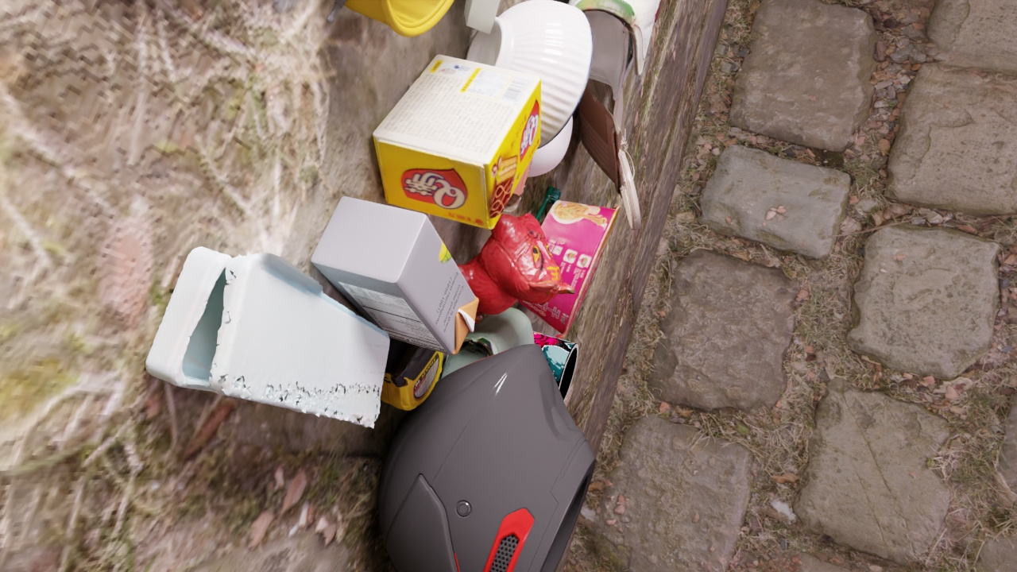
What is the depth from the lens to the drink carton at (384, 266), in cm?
49.2
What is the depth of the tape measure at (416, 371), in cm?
58.5
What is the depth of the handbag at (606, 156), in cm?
92.2
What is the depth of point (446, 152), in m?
0.479
